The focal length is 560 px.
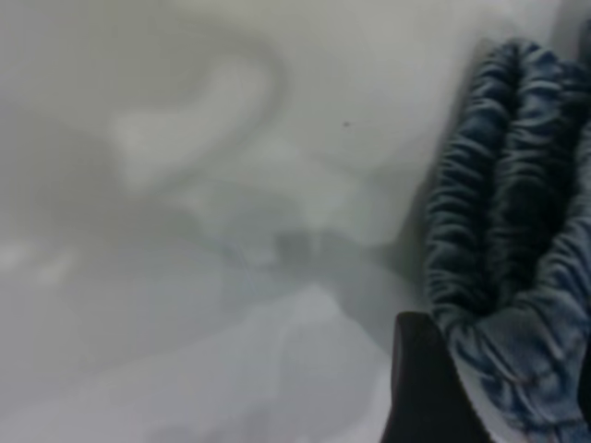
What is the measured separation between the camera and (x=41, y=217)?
0.115 metres

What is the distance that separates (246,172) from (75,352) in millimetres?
56

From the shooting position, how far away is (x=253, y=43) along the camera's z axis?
5.35 inches

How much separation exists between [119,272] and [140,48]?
0.049m

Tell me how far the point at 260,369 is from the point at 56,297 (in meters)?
0.053

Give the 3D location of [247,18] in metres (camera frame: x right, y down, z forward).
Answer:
(-0.013, -0.049, 0.134)

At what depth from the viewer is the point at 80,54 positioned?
11.7 centimetres

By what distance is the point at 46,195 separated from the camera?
0.115m

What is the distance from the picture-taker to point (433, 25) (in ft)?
0.541

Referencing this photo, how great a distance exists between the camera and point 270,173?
142 mm

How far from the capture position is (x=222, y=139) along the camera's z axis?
0.135 m

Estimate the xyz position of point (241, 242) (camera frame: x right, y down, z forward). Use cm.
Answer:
(-1.5, 0.3, 14.0)

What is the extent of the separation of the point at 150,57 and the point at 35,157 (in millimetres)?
33

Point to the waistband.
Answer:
(499,231)

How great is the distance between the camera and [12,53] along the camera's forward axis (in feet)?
0.358
